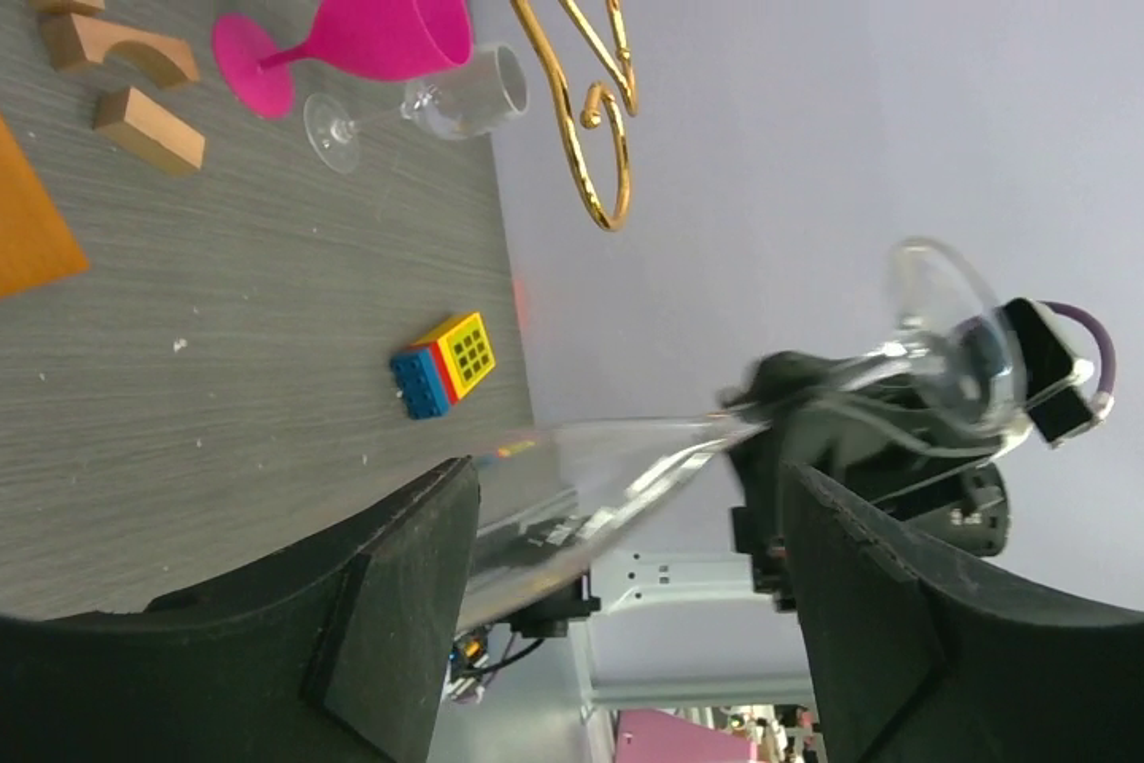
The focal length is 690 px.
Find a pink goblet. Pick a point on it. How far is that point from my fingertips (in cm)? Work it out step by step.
Where the fingertips would meet: pixel (623, 468), depth ≈ 14.9 cm
Pink goblet: pixel (393, 40), depth ≈ 46.3 cm
Ahead = object depth − fingertip depth = 46.3 − 14.9 = 31.4 cm
Right of the fingertips ≈ -16.4 cm
Down from the fingertips ≈ -25.2 cm
Total distance = √(ahead² + right² + down²) = √(31.4² + (-16.4)² + (-25.2)²) = 43.5 cm
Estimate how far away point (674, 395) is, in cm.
91.1
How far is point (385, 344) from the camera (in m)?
0.63
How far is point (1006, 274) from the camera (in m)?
0.80
